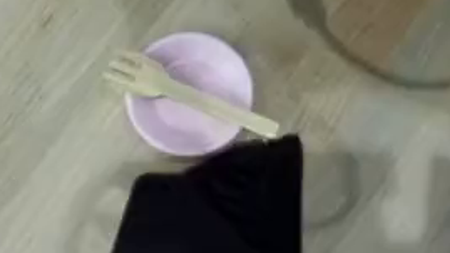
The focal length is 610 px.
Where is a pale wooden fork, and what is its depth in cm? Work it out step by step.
Pixel: (136, 72)
Endpoints: (111, 64), (278, 124)
Span in pixels = sqrt((278 - 111)^2 + (124 - 64)^2) = 177 px
Real span: about 11.0 cm
Distance from the camera = focal length * real span / span in pixels = 610 * 11.0 / 177 = 37.9 cm
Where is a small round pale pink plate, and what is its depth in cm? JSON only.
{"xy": [199, 61], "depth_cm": 39.2}
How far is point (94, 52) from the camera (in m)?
0.394
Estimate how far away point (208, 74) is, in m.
0.391
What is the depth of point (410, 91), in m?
0.407
